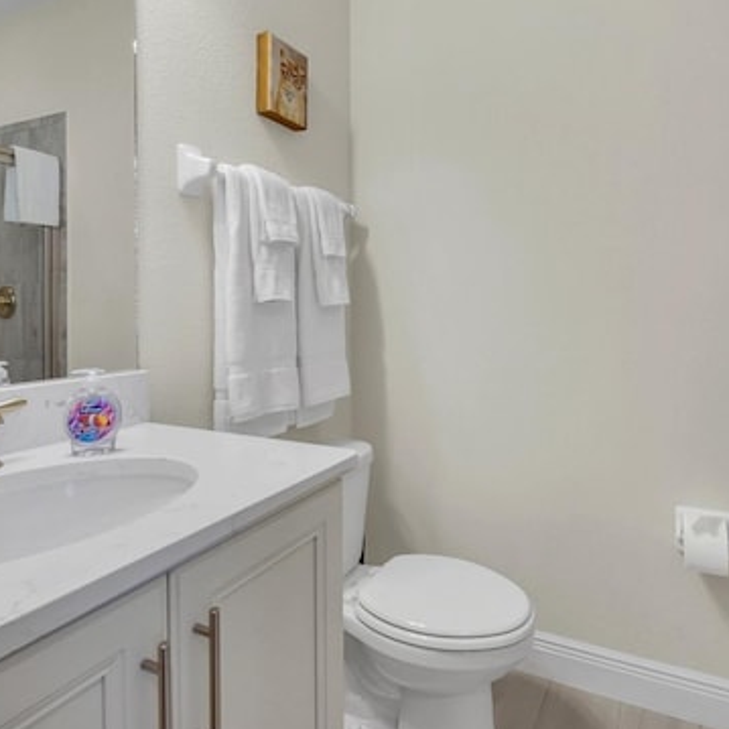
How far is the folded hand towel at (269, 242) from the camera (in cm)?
133.5
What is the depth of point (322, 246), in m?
1.547
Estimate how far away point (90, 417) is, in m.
0.917
